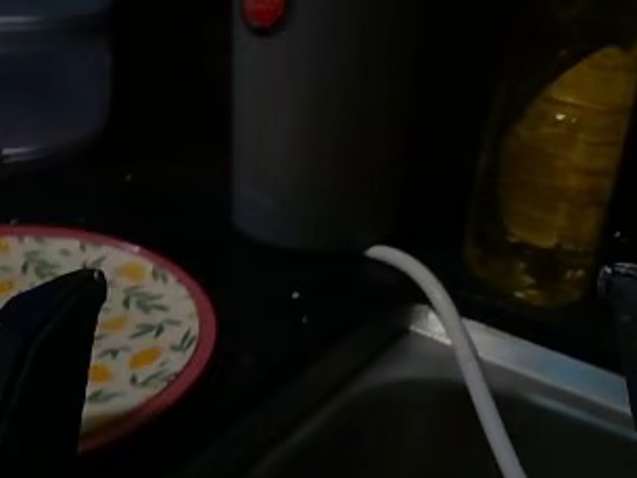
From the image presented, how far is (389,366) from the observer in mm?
479

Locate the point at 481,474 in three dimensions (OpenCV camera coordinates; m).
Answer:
(0.087, 0.125, 0.471)

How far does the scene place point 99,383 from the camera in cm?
37.2

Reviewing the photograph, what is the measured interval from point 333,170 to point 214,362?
0.144 meters

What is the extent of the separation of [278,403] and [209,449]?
0.051 metres

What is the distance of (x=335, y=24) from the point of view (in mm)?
468

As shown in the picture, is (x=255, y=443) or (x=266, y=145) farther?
(x=266, y=145)

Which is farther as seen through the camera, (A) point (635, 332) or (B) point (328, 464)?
(B) point (328, 464)

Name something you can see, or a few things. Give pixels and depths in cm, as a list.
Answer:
- plate (130, 305): 43.1 cm

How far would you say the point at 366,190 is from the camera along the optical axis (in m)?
0.519

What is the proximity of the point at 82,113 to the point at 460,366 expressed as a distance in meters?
0.350

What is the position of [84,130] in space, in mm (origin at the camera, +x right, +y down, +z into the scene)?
(-180, -85, 643)

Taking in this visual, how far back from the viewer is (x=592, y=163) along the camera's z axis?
480 mm

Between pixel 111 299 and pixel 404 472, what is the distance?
18.3cm

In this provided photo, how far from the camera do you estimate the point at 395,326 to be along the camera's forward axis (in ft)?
1.660

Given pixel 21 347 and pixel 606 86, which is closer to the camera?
pixel 21 347

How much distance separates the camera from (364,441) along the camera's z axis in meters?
0.458

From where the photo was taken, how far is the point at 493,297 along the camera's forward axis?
1.701 feet
